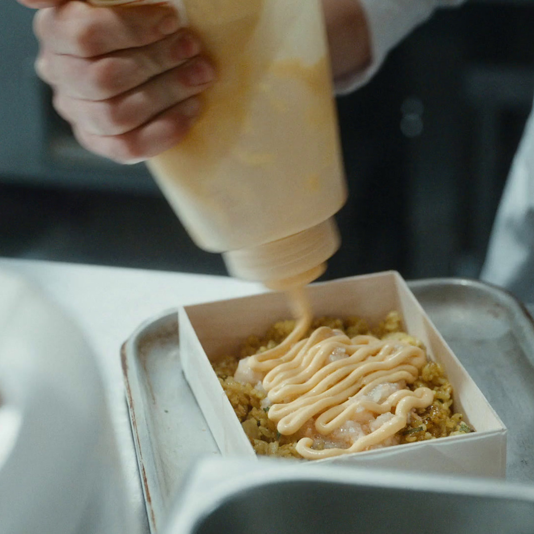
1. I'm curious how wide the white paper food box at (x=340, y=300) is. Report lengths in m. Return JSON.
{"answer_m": 0.099}
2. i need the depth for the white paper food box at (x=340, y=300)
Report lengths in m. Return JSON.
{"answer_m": 0.697}
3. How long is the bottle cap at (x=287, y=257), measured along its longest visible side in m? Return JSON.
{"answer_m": 0.050}
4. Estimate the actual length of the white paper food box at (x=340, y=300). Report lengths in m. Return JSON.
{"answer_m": 0.173}
